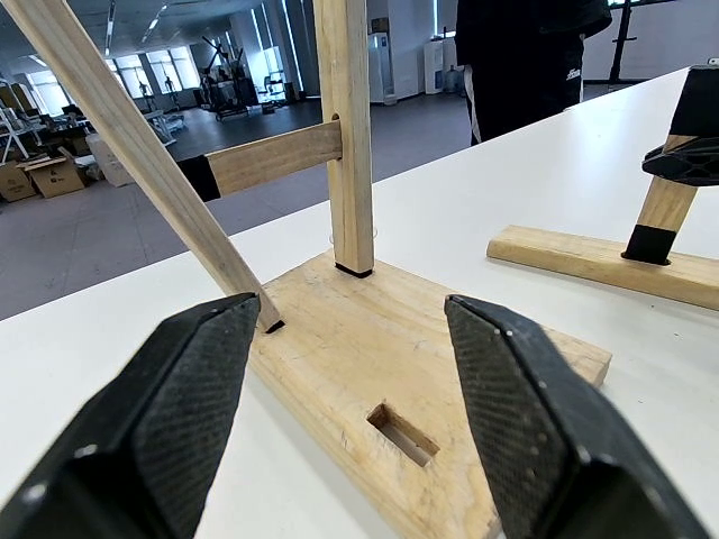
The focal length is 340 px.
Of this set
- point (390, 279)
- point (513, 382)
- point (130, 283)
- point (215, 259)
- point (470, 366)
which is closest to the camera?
point (513, 382)

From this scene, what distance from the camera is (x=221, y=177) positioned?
0.669 feet

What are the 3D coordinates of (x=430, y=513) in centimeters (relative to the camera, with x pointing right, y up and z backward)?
(2.8, -8.7, -13.2)

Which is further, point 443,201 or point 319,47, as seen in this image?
point 443,201

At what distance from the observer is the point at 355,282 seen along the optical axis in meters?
0.278

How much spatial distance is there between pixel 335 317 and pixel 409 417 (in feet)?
0.317

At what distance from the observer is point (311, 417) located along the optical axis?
179 millimetres

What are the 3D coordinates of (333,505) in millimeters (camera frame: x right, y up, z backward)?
(-12, -106, -165)

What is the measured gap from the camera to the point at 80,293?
38.4cm

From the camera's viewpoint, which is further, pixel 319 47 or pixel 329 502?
pixel 319 47

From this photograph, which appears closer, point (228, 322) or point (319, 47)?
point (228, 322)

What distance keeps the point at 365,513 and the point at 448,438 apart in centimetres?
5.3

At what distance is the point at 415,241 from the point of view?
375mm

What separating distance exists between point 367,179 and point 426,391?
0.529 ft

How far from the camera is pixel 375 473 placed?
0.485 ft

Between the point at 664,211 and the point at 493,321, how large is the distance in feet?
0.792

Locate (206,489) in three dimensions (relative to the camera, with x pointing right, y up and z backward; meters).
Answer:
(-0.030, -0.040, -0.068)

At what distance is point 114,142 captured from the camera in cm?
16.1

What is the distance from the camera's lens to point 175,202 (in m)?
0.180

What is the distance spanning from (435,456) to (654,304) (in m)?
0.211

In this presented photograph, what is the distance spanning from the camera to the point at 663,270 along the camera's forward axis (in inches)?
9.47

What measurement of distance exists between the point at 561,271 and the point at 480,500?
216mm

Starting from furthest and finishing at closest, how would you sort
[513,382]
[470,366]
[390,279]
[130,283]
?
[130,283] → [390,279] → [470,366] → [513,382]
